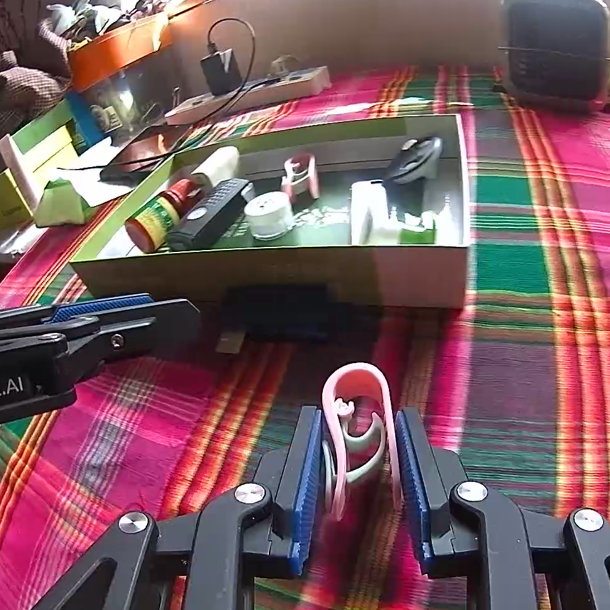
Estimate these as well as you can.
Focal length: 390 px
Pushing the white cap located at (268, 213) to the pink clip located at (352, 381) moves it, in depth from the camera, closer
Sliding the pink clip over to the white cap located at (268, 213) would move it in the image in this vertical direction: up.
